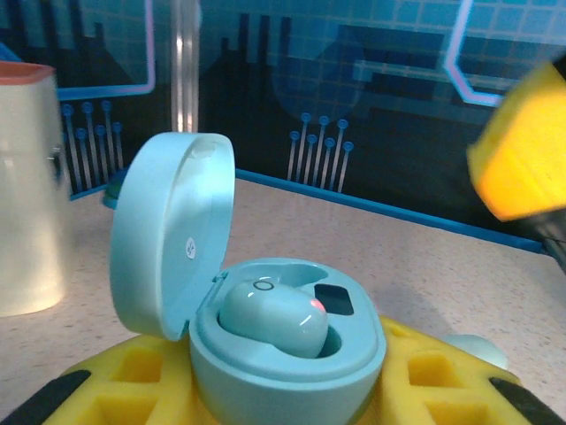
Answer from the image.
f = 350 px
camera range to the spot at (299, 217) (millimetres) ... 557
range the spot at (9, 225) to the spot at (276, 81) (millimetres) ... 522
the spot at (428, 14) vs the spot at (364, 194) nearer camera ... spot at (428, 14)
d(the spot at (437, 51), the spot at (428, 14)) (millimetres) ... 58
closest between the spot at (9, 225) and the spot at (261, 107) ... spot at (9, 225)
